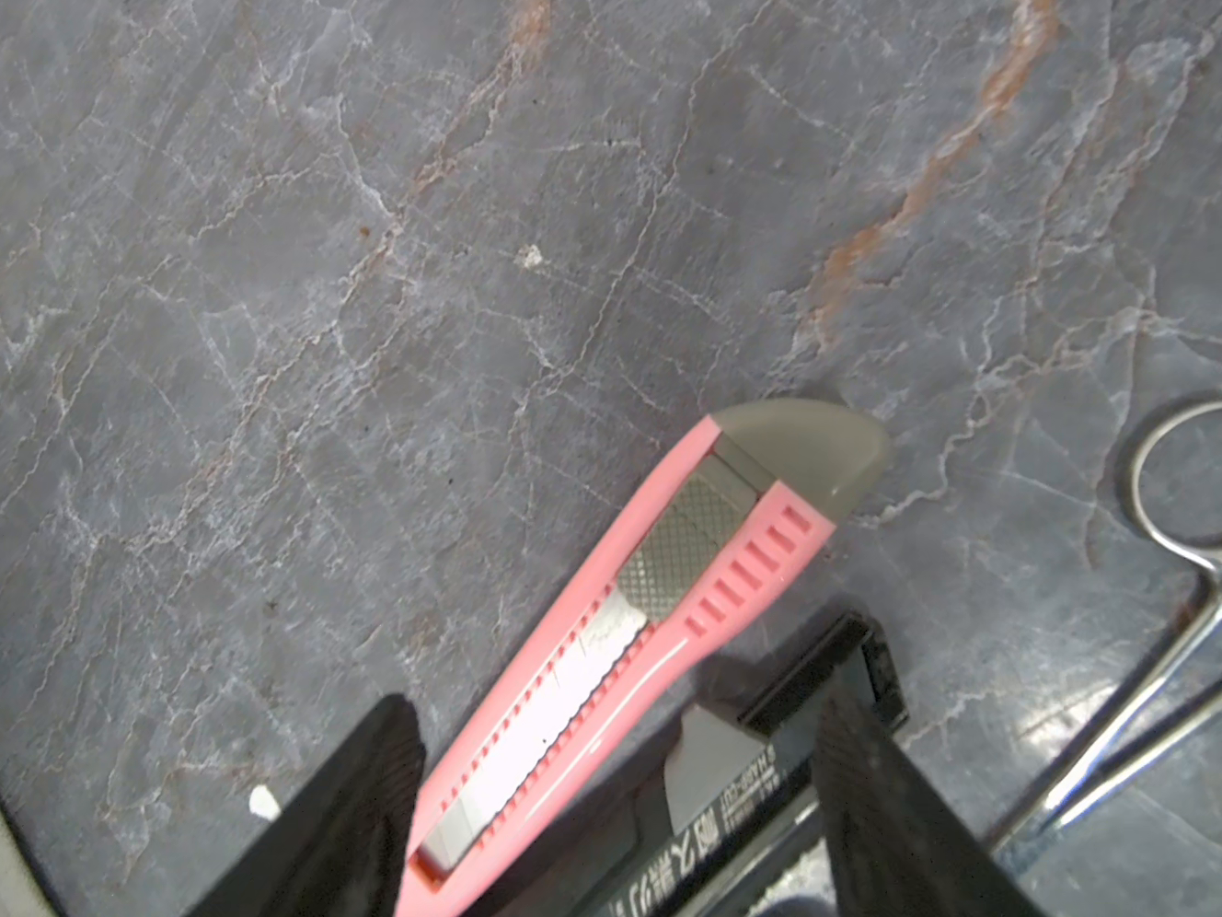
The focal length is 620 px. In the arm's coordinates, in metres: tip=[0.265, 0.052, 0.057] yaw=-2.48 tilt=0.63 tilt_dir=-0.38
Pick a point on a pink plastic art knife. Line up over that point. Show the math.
Pink plastic art knife: pixel (736, 508)
Going straight down, the gripper lands at: (673, 647)
Offset right in the image: about 0.014 m
Offset up in the image: about 0.029 m
Image right, in the arm's axes = (cos(yaw), sin(yaw)) = (cos(-2.48), sin(-2.48)) = (-0.789, -0.614)
Image up, in the arm's axes = (-sin(yaw), cos(yaw)) = (0.614, -0.789)
Move = offset right * image right + offset up * image up = 0.014 * (-0.789, -0.614) + 0.029 * (0.614, -0.789) = (0.007, -0.031) m
New position = tip + move = (0.265, 0.052) + (0.007, -0.031) = (0.272, 0.021) m
Distance to move = sqrt(0.007^2 + (-0.031)^2) = 0.032 m
Lined up before moving (within 0.02 m)? 0.032 >= 0.02, so no
